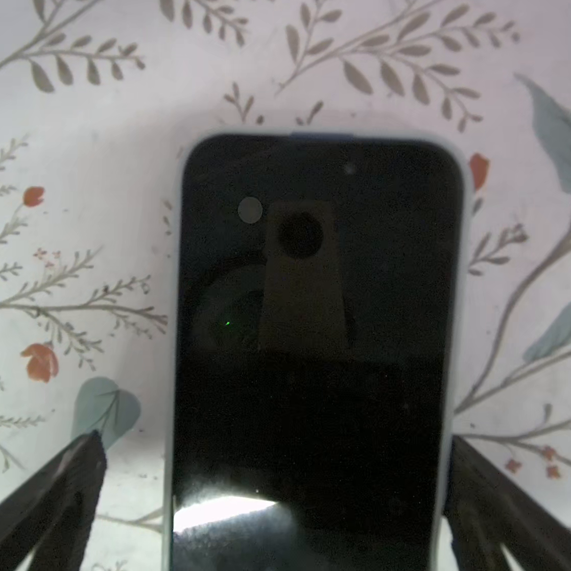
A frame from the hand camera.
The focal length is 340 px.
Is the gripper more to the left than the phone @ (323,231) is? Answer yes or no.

Yes

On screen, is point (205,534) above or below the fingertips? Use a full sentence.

Point (205,534) appears below the fingertips in the photo.

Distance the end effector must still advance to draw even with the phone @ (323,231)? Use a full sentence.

The gripper's remaining advance to be level with the phone @ (323,231) is 2.0 cm.

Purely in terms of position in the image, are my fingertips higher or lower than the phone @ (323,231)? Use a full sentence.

The fingertips are lower in the image.

